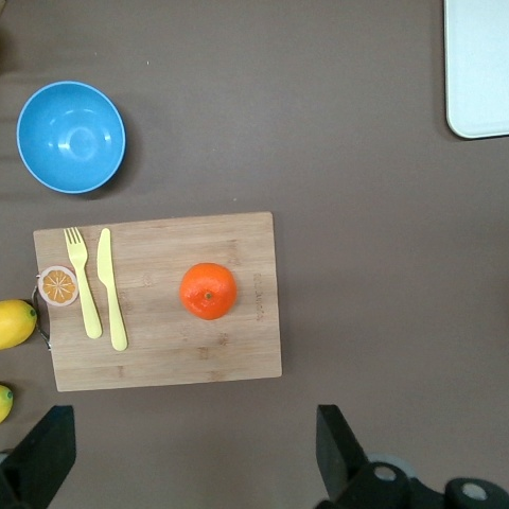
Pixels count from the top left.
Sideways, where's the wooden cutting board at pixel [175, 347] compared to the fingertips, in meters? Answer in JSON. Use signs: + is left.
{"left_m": 0.058}
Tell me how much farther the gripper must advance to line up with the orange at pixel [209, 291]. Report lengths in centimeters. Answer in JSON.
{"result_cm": 35.5}
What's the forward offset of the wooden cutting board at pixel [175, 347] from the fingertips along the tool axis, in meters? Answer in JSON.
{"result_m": 0.417}
